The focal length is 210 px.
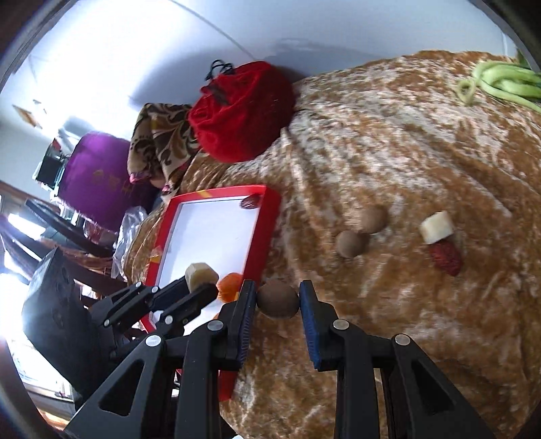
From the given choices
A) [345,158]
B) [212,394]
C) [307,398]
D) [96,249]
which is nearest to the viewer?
[212,394]

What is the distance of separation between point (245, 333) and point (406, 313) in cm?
12.3

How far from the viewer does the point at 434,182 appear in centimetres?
12.8

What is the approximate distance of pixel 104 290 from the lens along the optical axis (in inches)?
15.91

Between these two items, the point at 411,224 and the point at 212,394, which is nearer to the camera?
the point at 212,394

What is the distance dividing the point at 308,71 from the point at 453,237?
12.27 inches

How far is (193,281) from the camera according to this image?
15.9 centimetres

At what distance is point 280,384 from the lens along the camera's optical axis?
0.156m

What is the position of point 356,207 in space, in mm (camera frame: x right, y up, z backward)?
(72, 21, -174)

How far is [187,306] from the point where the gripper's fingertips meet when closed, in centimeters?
7.8

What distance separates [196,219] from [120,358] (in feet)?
0.853

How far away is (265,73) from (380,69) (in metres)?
0.153

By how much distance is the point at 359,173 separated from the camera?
17.6 centimetres

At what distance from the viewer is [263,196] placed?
0.703 feet

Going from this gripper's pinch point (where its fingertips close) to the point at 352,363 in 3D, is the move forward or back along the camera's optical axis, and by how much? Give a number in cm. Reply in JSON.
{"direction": "back", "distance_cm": 7.5}

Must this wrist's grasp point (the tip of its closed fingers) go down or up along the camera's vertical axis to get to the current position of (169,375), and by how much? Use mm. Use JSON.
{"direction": "down", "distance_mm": 18}

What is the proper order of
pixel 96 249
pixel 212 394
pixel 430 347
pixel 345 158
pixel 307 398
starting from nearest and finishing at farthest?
pixel 212 394
pixel 430 347
pixel 307 398
pixel 345 158
pixel 96 249

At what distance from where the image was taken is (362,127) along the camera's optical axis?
17.5 centimetres

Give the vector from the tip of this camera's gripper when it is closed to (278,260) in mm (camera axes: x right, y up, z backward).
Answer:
(2, 6, -82)

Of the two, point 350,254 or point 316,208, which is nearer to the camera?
point 350,254

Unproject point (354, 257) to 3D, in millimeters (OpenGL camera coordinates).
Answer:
(67, -23, -168)

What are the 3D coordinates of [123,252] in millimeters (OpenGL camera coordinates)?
(-453, -64, -498)

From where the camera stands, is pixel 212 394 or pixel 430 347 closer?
pixel 212 394

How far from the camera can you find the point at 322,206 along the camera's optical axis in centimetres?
18.9

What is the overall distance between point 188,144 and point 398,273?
1.480 ft

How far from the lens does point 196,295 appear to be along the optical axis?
156 mm

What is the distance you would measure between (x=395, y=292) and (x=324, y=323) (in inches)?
3.64
